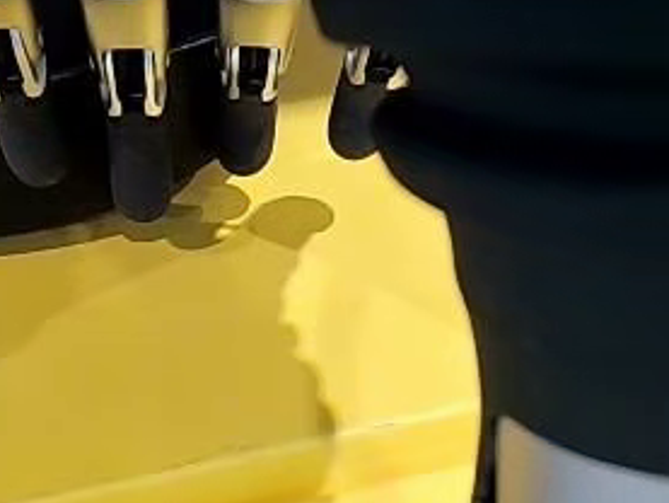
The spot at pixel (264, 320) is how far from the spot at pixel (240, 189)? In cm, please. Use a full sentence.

Taking depth into account, the spot at pixel (240, 189) and the spot at pixel (264, 320) are 4.0cm apart.

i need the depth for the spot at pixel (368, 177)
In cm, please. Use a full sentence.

The camera is separated from the spot at pixel (368, 177) by 19.2cm.

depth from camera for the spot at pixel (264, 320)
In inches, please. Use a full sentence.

Relative to the camera, the spot at pixel (264, 320) sits at a depth of 6.2in.

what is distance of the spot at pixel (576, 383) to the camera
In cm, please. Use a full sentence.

The range from the camera to the spot at pixel (576, 383) is 6.4cm.

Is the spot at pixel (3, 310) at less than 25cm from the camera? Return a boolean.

True

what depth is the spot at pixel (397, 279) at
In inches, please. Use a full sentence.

Seen from the camera, the spot at pixel (397, 279) lies at a depth of 6.7in.

